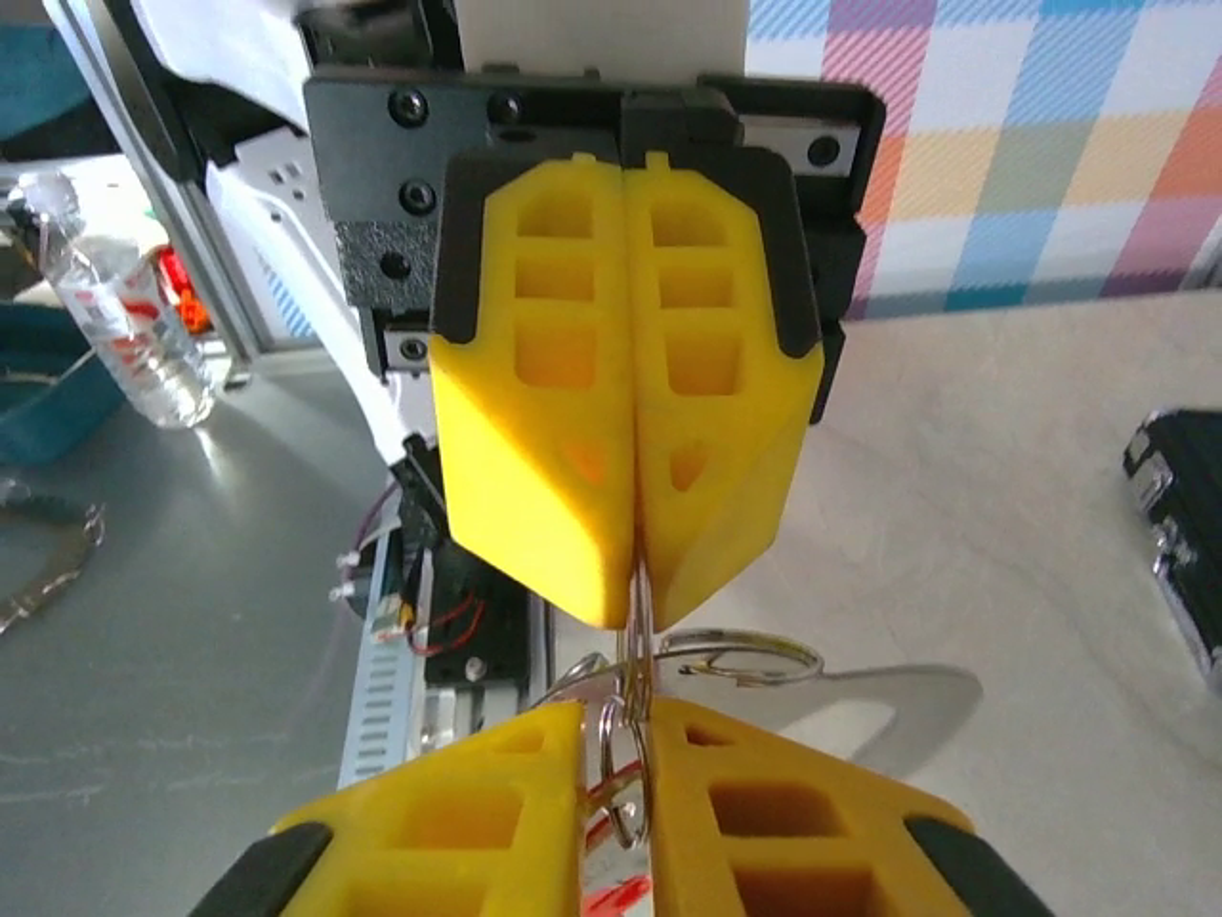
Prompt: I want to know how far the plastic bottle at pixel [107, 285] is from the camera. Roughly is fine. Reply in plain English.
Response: The distance between the lens and the plastic bottle at pixel [107, 285] is 58 cm.

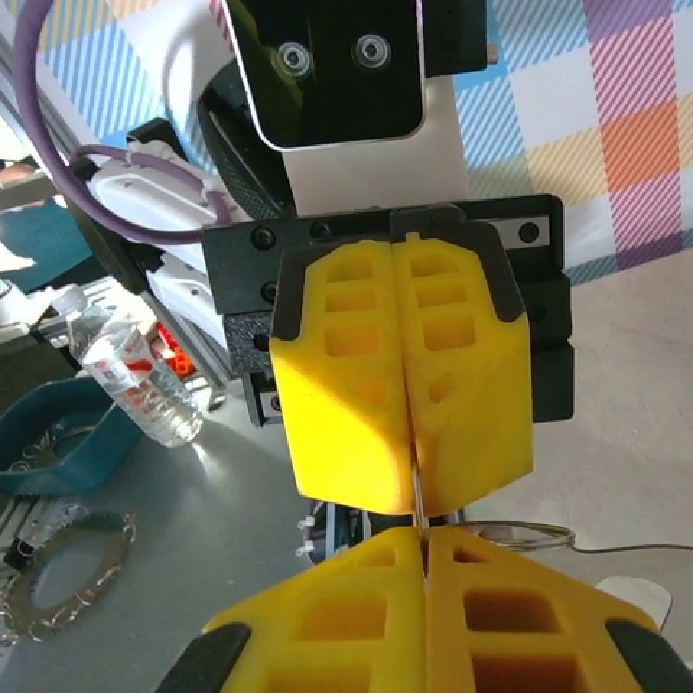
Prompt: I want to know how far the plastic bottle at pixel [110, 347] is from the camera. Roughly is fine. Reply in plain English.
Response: The distance between the lens and the plastic bottle at pixel [110, 347] is 62 cm.

